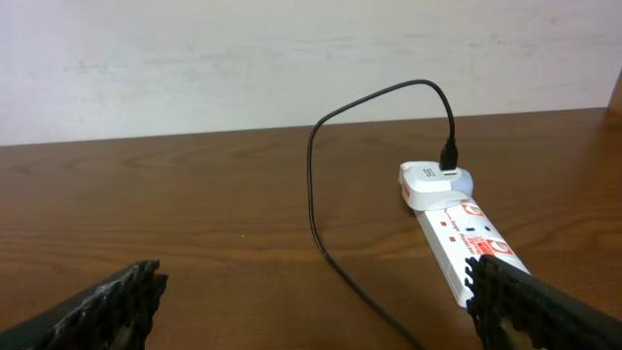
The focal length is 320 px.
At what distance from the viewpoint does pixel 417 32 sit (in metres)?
0.541

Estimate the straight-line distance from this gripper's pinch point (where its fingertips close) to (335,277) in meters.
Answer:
0.215

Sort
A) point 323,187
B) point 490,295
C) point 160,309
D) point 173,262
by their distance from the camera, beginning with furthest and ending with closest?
point 323,187, point 173,262, point 160,309, point 490,295

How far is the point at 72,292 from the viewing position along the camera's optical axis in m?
0.314

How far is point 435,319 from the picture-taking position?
252 millimetres

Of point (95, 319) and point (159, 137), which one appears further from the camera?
point (159, 137)

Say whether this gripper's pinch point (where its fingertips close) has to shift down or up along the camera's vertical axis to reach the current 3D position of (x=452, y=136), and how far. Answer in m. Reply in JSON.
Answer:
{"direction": "up", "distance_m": 0.073}

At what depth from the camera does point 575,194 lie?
36.6 centimetres

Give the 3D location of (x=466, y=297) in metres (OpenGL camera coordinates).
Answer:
(0.129, -0.102, -0.255)

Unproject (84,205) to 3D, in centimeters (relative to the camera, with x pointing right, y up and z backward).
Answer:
(-32.3, -4.7, -45.1)

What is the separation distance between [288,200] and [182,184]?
6.92 inches

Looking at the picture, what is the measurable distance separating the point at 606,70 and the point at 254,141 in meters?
0.663

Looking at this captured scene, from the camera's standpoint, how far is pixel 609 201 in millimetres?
351

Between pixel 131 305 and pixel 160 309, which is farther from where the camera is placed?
pixel 160 309

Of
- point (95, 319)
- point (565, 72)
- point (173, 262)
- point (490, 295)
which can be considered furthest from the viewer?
point (565, 72)

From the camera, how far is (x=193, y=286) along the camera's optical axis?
306 mm

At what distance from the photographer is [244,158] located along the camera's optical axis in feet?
1.716

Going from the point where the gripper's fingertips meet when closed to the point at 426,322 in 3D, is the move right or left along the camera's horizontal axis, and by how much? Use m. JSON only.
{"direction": "right", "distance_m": 0.095}

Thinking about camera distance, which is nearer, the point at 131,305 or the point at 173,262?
the point at 131,305

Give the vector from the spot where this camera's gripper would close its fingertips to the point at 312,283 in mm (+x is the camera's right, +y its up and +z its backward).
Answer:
(4, -68, -201)

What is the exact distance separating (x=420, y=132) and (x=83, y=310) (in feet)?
1.781

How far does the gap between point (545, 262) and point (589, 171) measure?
199 millimetres

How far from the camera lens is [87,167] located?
55.2 centimetres

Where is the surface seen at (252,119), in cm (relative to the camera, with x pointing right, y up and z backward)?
(-10.9, 10.6, -61.8)

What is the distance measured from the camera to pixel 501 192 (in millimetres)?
384

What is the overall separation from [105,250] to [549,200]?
0.518 metres

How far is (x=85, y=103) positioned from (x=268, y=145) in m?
0.370
